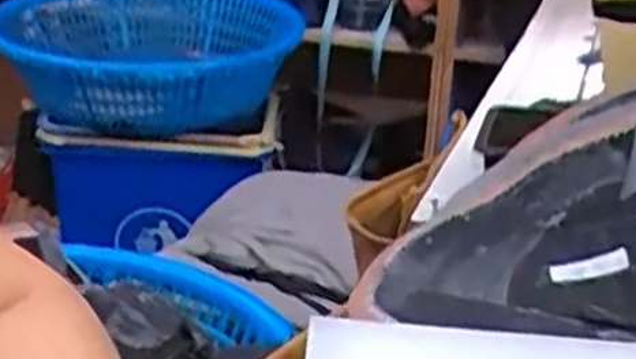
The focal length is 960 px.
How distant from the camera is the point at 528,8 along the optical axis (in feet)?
6.030

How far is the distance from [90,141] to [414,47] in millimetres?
816

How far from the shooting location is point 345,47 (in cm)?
222.1

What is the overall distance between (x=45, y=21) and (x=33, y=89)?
1.383 feet

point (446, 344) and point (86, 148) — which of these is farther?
point (86, 148)

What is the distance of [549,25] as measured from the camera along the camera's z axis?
5.339 feet

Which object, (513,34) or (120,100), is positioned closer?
(120,100)

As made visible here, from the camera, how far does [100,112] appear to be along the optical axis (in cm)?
161.3

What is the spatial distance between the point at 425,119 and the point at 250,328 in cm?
146.2

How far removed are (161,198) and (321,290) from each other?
2.037 feet

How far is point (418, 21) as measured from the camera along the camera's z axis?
2.156 metres

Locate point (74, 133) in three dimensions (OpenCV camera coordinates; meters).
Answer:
(-0.419, -0.080, 1.657)

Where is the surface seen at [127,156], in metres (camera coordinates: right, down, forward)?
(-0.324, -0.040, 1.637)

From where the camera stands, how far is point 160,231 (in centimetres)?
172.7

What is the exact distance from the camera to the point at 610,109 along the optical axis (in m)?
0.663

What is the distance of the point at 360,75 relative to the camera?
2202 mm

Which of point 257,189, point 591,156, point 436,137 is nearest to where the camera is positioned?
point 591,156

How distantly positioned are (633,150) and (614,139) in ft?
0.059

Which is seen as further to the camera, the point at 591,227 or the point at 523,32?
the point at 523,32

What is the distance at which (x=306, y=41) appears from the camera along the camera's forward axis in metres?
2.216

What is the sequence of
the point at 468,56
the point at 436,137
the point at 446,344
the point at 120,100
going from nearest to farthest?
1. the point at 446,344
2. the point at 120,100
3. the point at 468,56
4. the point at 436,137

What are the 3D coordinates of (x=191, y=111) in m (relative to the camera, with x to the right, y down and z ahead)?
(-0.207, -0.112, 1.571)

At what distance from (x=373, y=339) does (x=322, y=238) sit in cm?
75.0
